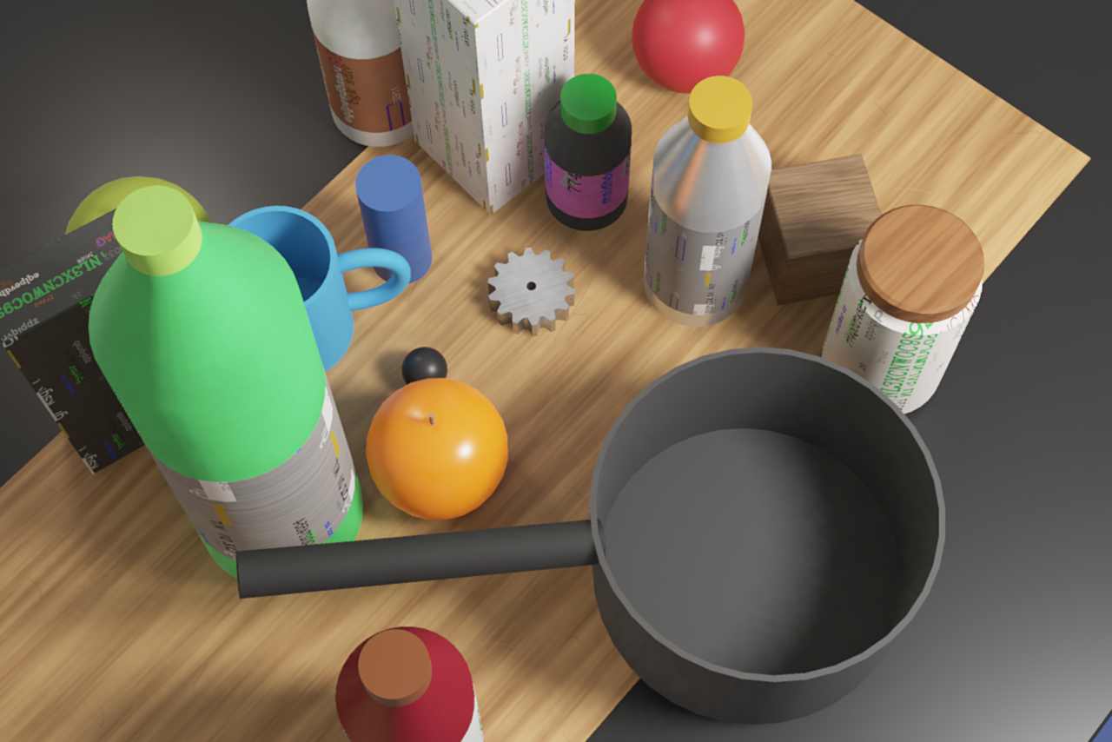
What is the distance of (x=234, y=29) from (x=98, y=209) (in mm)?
194

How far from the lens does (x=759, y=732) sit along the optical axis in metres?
0.863

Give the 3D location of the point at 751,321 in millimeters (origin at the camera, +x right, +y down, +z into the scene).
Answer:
(110, -28, 960)

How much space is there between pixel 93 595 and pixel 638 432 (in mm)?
300

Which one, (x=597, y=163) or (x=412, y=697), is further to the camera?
(x=597, y=163)

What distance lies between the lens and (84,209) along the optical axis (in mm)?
913

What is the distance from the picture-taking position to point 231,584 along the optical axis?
2.942 ft

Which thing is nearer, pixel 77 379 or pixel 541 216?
pixel 77 379

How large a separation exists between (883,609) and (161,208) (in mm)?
445

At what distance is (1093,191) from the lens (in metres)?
0.996

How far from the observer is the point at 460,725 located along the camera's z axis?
29.50 inches

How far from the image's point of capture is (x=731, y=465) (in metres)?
0.919

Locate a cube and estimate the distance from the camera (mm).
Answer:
(815, 225), 921 mm

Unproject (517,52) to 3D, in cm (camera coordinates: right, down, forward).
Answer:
(-2.0, -16.4, 87.3)

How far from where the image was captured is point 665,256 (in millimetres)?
903

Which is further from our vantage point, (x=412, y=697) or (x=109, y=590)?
(x=109, y=590)

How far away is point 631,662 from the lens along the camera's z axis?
0.865 metres

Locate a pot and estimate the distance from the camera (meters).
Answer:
(714, 536), 0.902 meters

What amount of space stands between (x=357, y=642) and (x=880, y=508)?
28.6 cm
